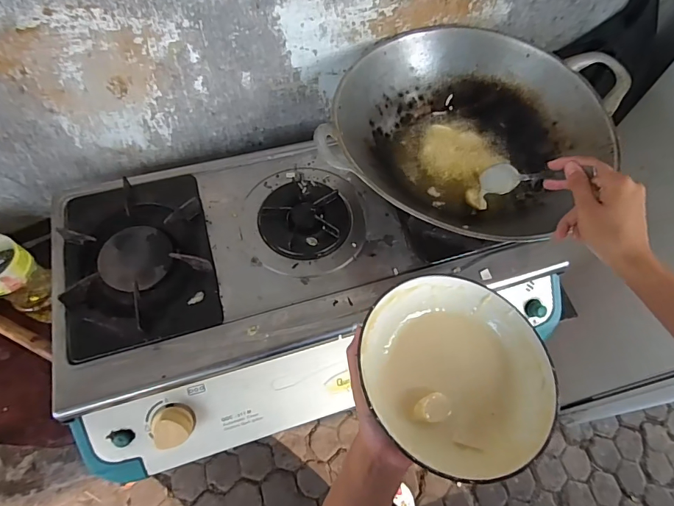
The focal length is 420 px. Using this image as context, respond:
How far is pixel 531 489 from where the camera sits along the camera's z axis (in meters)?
1.271

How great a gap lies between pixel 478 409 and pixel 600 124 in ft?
1.447

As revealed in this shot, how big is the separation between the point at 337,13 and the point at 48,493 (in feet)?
4.617

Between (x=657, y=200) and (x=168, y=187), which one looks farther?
(x=657, y=200)

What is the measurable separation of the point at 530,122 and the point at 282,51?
1.274ft

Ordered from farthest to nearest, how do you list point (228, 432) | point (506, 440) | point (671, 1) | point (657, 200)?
point (657, 200) > point (671, 1) > point (228, 432) > point (506, 440)

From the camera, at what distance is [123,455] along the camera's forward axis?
539mm

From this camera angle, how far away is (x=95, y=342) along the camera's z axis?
528 millimetres

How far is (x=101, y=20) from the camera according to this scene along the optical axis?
512mm

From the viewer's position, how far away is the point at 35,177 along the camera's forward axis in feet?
2.263

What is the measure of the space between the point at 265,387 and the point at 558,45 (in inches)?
30.57

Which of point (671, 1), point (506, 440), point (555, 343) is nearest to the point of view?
point (506, 440)

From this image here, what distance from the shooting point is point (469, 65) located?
653mm

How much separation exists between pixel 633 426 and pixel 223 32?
1668mm

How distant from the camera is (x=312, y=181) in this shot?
2.184 ft

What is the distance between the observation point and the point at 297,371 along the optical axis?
580mm

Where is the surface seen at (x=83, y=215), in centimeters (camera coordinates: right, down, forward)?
(-37.7, -5.5, 61.8)

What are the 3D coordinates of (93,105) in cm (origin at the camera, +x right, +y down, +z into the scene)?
(-35.6, -21.6, 60.8)

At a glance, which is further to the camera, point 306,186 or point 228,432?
point 306,186

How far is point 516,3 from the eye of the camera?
65.5cm

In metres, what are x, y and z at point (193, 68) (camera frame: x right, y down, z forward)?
(-0.207, -0.266, 0.599)

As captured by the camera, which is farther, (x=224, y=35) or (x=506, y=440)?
(x=224, y=35)

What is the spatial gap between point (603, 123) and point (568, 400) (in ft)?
2.878
